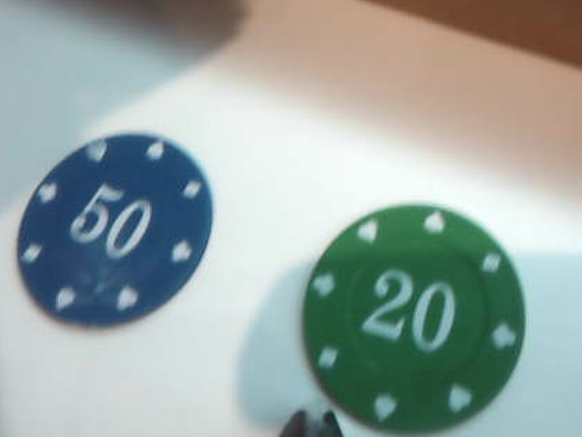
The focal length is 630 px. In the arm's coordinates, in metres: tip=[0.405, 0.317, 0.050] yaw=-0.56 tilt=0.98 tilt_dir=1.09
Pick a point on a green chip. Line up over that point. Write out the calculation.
Green chip: at (415, 316)
Spot straight below the gripper: (328, 417)
Error right in the image ≈ 0.015 m
Error up in the image ≈ 0.016 m
Image right, in the arm's axes = (cos(yaw), sin(yaw)) = (cos(-0.56), sin(-0.56)) = (0.847, -0.531)
Image up, in the arm's axes = (-sin(yaw), cos(yaw)) = (0.531, 0.847)
Move = error right × image right + error up × image up = 0.015 × (0.847, -0.531) + 0.016 × (0.531, 0.847) = (0.021, 0.006) m
New position = tip + move = (0.405, 0.317) + (0.021, 0.006) = (0.426, 0.323) m
Length of the move = √(0.021² + 0.006²) = 0.022 m
Lined up to begin with (within 0.02 m)? 0.022 ≥ 0.02, so no
